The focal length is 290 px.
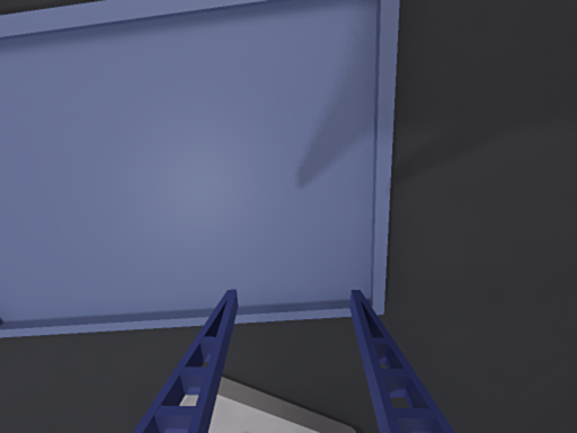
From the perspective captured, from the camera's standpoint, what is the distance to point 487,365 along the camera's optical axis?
0.239 meters

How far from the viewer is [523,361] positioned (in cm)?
23.6

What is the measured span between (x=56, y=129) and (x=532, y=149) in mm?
259

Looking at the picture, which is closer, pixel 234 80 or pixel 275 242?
pixel 234 80

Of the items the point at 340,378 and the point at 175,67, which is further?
the point at 340,378

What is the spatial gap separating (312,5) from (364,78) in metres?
0.040

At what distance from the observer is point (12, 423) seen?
0.968 ft

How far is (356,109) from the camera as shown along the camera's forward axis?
151 mm

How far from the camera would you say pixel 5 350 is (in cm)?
24.6

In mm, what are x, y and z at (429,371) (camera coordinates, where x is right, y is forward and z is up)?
(118, 244, -129)

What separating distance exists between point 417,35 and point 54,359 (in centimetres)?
34.9

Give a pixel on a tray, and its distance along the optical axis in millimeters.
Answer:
(193, 161), 166 millimeters

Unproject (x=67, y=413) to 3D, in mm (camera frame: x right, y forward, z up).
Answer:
(-214, 285, -190)

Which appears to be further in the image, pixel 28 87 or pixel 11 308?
pixel 11 308

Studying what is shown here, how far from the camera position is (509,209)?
0.580ft

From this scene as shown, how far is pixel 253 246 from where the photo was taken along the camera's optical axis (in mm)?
190

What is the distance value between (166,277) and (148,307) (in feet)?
0.108

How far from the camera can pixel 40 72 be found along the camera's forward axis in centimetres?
14.7
